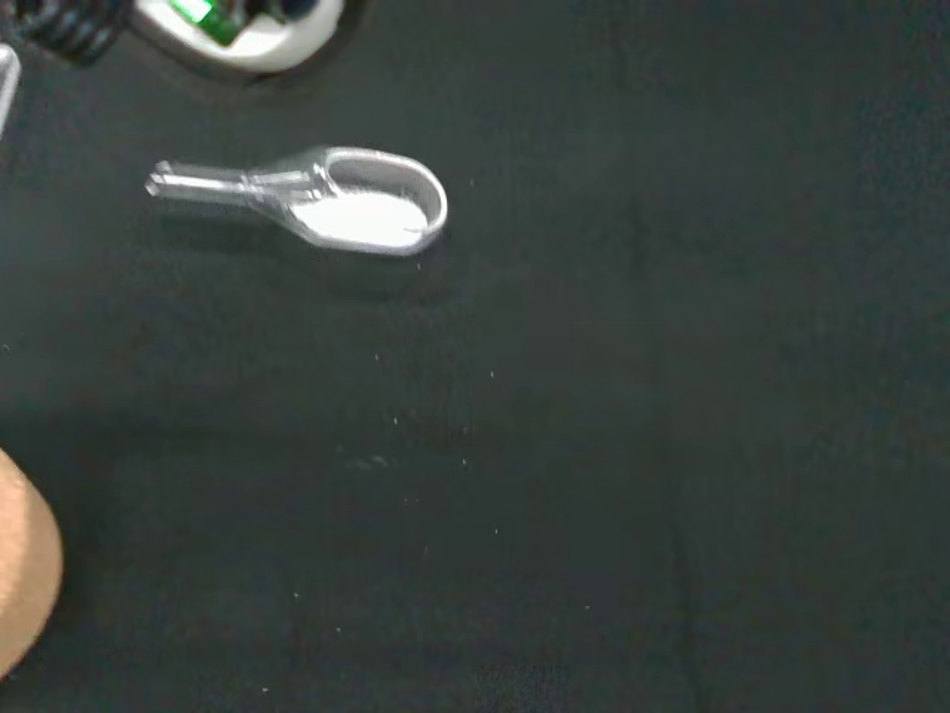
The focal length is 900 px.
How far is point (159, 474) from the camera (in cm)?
28.3
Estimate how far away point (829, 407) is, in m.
0.325
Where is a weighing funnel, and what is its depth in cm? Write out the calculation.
Position in the image: (361, 208)
Edges: (149, 177), (447, 210)
Apparent span = √((447 − 149)² + (210 − 177)²) = 300 px
Actual span ≈ 11.1 cm
Distance = focal length × actual span / apparent span = 900 × 11.1 / 300 = 33.3 cm
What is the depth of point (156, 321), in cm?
30.9
